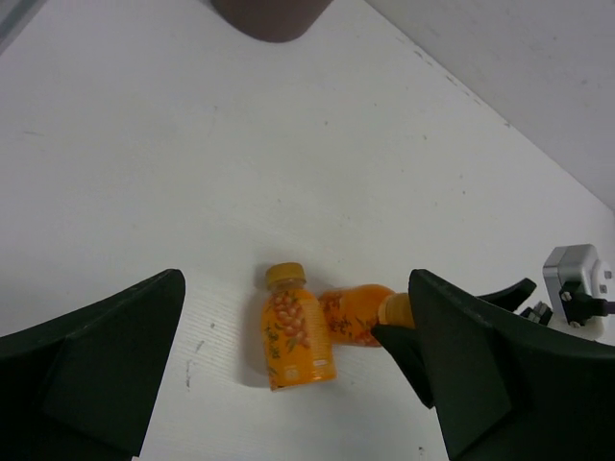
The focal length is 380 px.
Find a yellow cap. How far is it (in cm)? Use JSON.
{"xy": [284, 271], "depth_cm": 37.7}
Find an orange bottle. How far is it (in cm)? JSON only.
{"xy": [293, 327], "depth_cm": 34.2}
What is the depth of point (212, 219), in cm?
38.3
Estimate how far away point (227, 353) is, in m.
0.360
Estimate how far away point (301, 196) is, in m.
0.440
